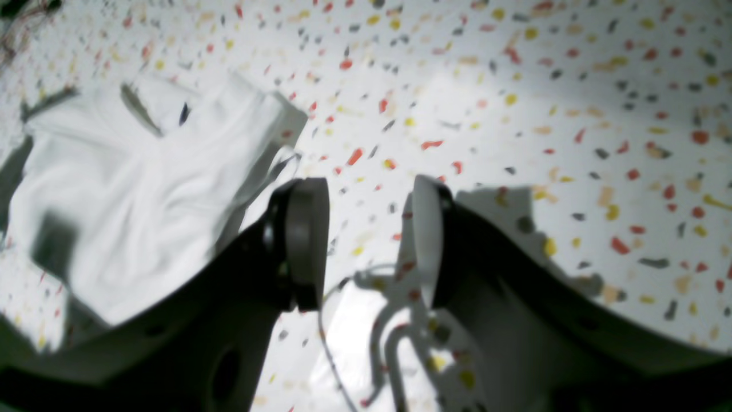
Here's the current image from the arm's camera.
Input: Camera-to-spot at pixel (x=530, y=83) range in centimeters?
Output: approx. 27.0 centimetres
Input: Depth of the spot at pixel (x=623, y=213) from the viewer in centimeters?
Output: approx. 23.7 centimetres
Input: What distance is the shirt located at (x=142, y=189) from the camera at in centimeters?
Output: approx. 31.4 centimetres
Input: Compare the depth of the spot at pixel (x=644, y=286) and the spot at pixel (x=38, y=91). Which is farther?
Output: the spot at pixel (x=38, y=91)
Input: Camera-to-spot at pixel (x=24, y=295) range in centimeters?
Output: approx. 31.8 centimetres
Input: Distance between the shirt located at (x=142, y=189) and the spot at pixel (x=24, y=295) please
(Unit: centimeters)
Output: approx. 16.9 centimetres
